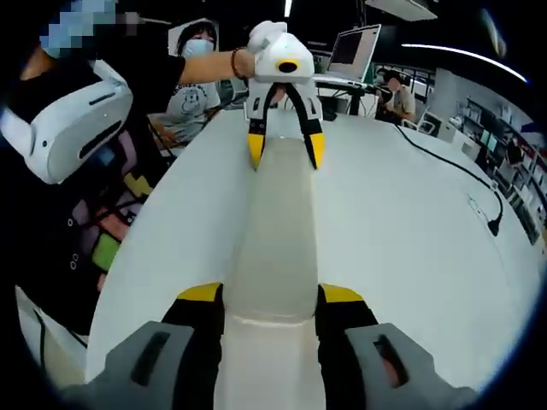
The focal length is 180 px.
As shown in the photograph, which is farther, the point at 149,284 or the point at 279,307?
the point at 149,284

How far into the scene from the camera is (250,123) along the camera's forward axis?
223 millimetres

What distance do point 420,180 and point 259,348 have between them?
349 mm

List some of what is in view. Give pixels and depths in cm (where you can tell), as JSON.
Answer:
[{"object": "white headset", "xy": [68, 128]}, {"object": "case", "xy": [275, 231], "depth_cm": 13.3}, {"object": "seated person", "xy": [201, 77]}, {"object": "cable", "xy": [453, 162]}, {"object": "laptop", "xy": [355, 47]}]

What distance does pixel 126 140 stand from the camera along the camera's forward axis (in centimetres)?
20.2

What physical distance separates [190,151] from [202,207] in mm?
167

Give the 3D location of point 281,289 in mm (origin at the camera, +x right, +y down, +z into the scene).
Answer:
(7, 50, 98)

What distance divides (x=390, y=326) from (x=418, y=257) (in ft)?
0.434

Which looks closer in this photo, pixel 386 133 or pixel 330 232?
pixel 330 232

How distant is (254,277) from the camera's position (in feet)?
0.341

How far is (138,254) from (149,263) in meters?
0.021

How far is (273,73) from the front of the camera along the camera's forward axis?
7.35 inches

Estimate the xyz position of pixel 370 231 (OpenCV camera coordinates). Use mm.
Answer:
(103, 27, 165)

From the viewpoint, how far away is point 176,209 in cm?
18.7

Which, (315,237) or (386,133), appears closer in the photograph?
(315,237)

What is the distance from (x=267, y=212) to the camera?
148 mm

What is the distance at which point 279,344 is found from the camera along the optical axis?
9.2 centimetres

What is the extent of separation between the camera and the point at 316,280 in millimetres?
104
